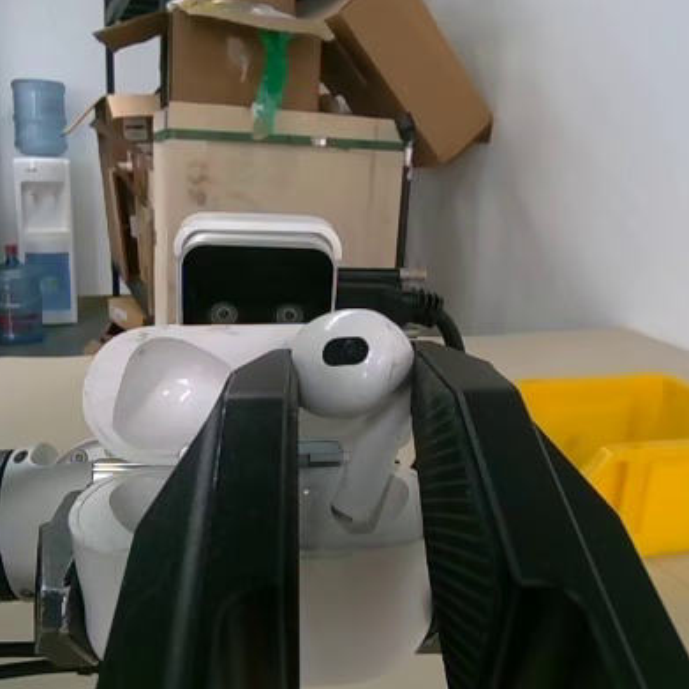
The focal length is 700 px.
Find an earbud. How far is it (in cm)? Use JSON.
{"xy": [351, 376], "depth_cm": 9.3}
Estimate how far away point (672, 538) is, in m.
0.44
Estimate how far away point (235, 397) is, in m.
0.08
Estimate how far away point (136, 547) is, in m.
0.06
